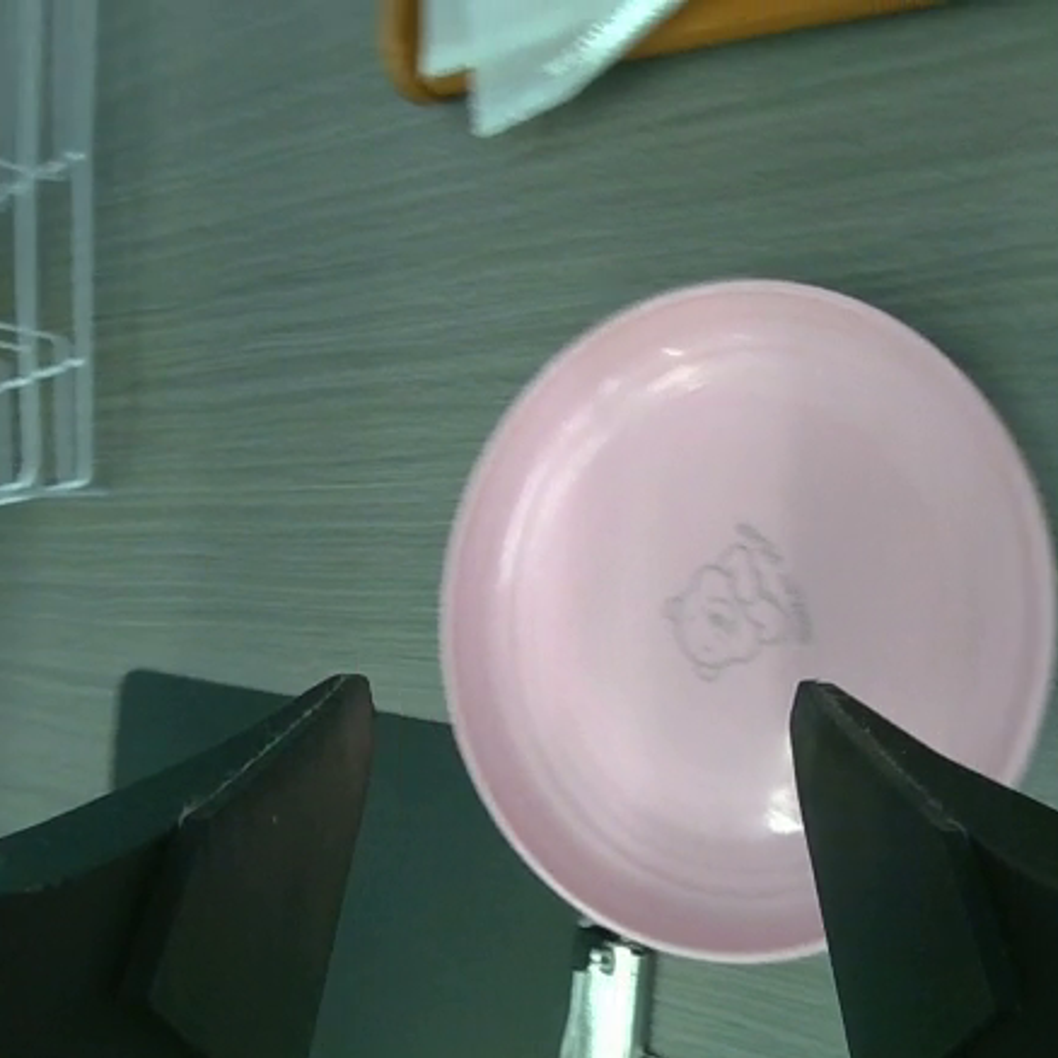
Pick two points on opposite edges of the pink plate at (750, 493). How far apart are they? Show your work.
Real size ≈ 19.5 cm
Opposite edges: (493, 818), (982, 401)
Apparent size = √((982 - 493)² + (818 - 401)²) = 643 px
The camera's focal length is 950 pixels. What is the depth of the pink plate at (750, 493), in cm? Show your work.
Distance = focal length × real size / apparent size = 950 × 19.5 / 643 = 28.8 cm
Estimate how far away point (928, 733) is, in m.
0.26
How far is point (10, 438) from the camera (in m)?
0.54
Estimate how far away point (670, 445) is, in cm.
31.1
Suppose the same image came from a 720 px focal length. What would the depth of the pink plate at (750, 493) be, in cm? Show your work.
Distance = focal length × real size / apparent size = 720 × 19.5 / 643 = 21.8 cm
